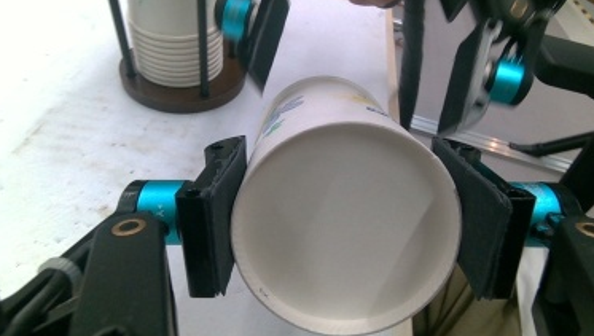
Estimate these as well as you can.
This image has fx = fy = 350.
From the lens, point (177, 78) is about 0.279 m away.
From the lens, point (284, 269) is about 0.082 m away.
From the lens, point (281, 163) is about 0.077 m away.
From the lens, point (203, 156) is about 0.258 m away.
From the lens, point (483, 27) is about 0.121 m away.
From the lens, point (554, 40) is about 0.360 m away.
The distance from the camera to point (363, 309) is 0.086 m.
